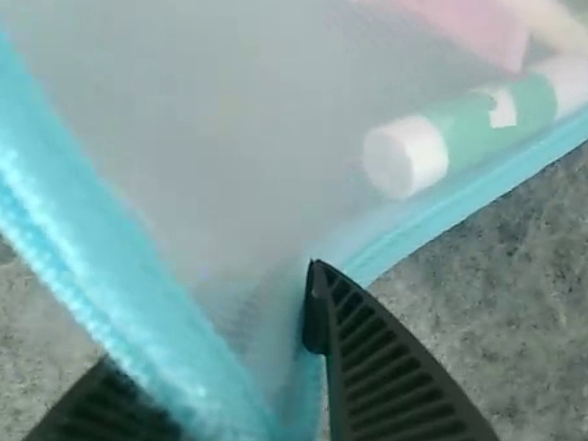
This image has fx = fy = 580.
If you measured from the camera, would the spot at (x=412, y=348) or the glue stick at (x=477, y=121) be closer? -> That's the spot at (x=412, y=348).
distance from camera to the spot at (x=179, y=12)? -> Somewhere near 16.0 cm.
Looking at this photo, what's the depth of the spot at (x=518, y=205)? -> Estimated at 20.2 cm.
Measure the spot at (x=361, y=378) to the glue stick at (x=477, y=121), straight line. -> approx 10.8 cm
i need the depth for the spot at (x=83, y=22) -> Its depth is about 15.3 cm.
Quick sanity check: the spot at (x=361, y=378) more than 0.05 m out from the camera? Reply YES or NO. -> YES
